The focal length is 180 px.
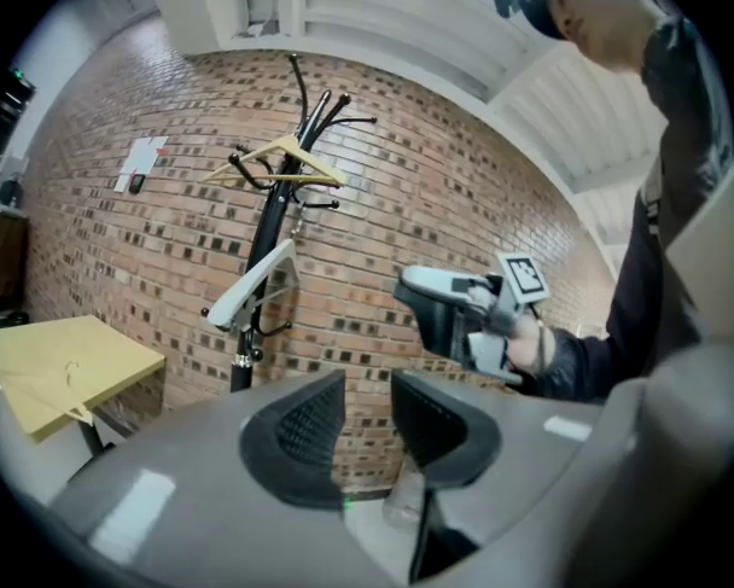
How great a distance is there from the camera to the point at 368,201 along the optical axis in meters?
0.66

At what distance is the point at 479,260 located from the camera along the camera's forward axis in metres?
0.79

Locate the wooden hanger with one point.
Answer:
(274, 168)

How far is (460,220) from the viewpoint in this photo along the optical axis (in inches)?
29.77

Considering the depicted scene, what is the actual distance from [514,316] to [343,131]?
2.909 feet

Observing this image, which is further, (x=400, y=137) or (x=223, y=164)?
(x=400, y=137)

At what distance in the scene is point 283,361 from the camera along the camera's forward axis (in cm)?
61.7

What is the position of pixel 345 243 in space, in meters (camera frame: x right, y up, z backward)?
(-0.077, 0.186, -0.645)

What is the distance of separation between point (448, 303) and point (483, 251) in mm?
798

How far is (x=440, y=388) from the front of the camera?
8.5 cm

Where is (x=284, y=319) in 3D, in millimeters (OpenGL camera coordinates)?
(-294, -92, -612)

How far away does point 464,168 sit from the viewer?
75.4cm

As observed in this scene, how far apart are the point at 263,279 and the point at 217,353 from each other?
1.546ft

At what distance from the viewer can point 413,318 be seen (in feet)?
2.37

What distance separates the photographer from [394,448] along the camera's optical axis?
2.449 ft

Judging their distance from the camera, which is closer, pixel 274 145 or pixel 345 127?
pixel 274 145

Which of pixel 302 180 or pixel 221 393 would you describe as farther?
pixel 221 393

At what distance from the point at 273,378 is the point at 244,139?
0.97 meters
